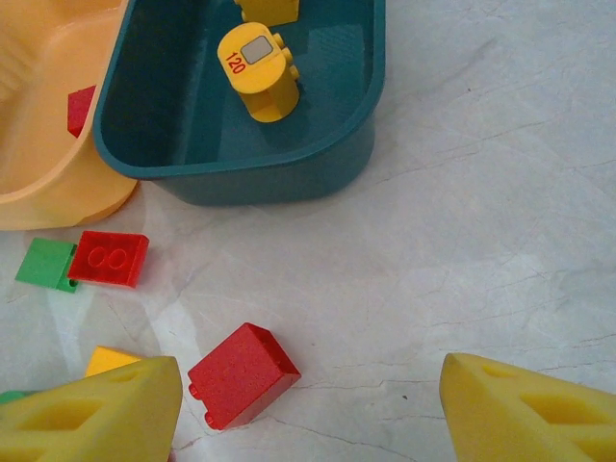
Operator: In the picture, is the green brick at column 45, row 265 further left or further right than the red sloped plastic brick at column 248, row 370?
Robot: Left.
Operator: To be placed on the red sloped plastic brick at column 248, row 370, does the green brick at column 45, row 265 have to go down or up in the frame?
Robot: Down.
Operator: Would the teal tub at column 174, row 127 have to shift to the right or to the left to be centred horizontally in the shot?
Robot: Right.
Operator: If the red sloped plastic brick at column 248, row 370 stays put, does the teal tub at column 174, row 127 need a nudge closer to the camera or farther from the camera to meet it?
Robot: Closer.
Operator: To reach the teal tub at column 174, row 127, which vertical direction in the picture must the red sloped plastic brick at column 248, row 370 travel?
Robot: Up.
